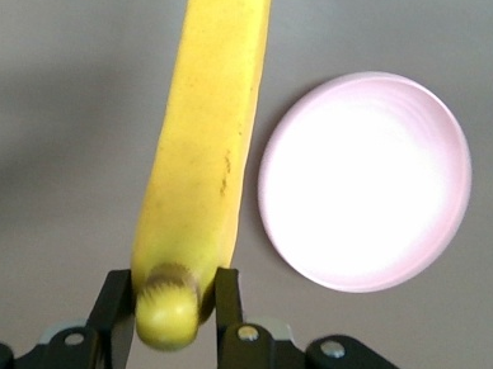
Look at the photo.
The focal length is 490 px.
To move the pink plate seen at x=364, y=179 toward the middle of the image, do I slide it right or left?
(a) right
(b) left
b
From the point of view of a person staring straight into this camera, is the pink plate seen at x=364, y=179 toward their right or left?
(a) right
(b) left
b
